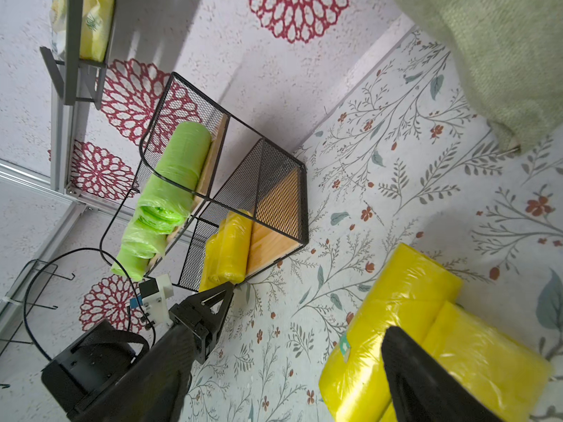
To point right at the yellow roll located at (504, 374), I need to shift 10.8 cm to the right and 3.4 cm down.
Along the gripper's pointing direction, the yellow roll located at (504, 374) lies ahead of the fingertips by 0.9 cm.
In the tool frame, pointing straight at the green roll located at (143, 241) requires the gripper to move down.
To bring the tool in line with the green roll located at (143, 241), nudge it left.
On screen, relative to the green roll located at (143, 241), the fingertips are lower.
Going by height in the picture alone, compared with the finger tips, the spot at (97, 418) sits lower.
